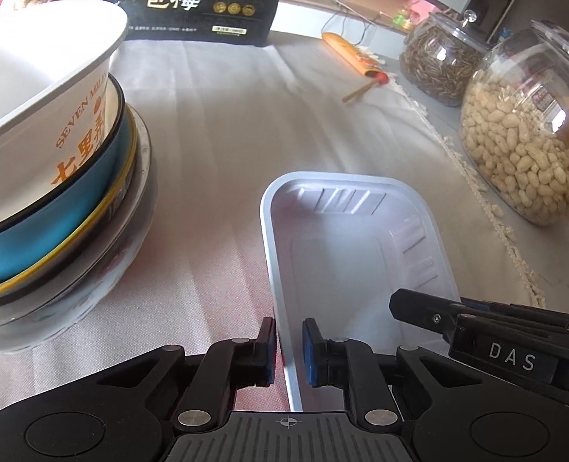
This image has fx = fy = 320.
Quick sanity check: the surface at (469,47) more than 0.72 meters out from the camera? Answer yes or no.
No.
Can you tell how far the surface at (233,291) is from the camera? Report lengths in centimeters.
Maybe 18.9 centimeters.
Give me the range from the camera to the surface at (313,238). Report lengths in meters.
0.196 meters or so.
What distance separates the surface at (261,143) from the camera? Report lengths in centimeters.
I'd say 27.8 centimeters.
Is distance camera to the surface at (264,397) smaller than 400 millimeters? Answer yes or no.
Yes.
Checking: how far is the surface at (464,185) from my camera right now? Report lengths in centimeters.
That's 34.1 centimeters.
